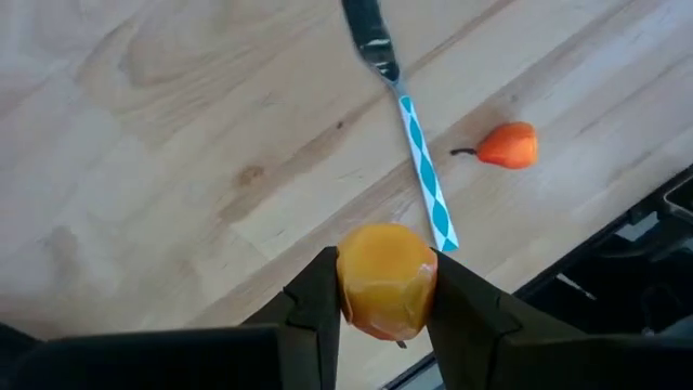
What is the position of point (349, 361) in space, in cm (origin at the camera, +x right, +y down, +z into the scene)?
(0.0, 13.7, 29.4)

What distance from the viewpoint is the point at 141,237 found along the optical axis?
0.191 m

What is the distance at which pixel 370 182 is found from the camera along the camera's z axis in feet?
0.725

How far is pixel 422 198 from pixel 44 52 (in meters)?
0.208

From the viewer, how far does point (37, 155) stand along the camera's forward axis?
159 mm

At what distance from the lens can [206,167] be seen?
0.185 m

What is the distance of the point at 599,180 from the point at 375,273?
290mm

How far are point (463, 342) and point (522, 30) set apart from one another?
0.201 m

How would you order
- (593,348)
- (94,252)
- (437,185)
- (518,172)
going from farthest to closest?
(518,172), (437,185), (94,252), (593,348)

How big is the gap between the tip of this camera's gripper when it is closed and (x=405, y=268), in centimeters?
2.7

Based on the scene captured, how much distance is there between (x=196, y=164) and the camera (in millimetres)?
183

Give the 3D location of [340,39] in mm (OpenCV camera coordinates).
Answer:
(-4, -80, 176)

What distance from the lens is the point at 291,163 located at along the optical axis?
19.9cm

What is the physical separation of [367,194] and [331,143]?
43 mm

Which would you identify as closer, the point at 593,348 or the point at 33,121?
the point at 593,348

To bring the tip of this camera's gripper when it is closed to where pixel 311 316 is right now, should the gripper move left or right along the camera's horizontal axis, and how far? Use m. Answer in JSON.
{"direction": "left", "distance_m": 0.017}

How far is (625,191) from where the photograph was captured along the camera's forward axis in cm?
30.5

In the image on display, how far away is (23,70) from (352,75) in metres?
0.144

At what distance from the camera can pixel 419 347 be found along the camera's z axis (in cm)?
31.6

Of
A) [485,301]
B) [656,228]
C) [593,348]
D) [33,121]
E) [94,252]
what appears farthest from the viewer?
[656,228]

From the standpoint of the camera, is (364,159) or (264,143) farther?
(364,159)

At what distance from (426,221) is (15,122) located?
0.227 metres

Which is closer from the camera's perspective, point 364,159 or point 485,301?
point 485,301

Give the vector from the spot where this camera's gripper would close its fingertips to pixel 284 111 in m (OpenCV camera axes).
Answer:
(-0.044, -0.065, 0.075)

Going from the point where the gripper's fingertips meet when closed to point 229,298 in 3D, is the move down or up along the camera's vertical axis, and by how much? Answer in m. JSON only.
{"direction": "down", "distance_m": 0.046}

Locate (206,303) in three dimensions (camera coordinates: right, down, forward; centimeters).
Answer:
(-9.2, 6.7, 22.4)

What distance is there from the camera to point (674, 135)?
0.956ft
